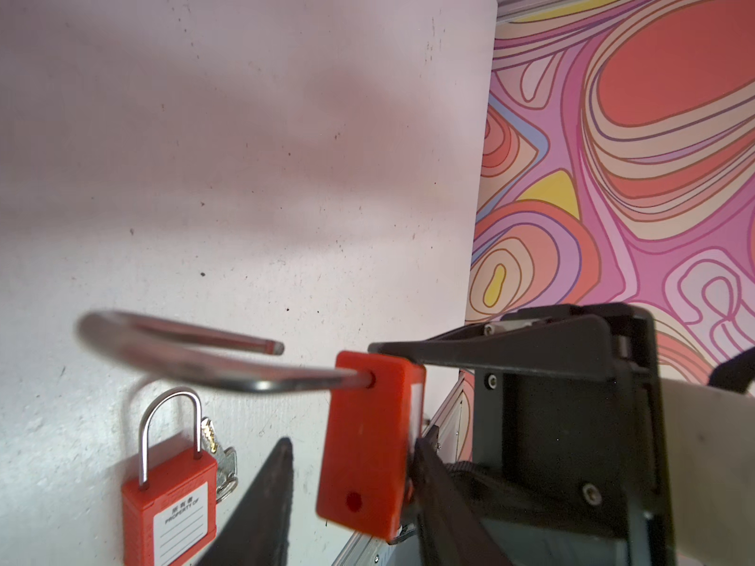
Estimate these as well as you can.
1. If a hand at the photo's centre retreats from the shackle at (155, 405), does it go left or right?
Right
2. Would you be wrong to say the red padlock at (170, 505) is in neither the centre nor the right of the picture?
No
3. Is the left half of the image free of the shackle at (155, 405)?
No
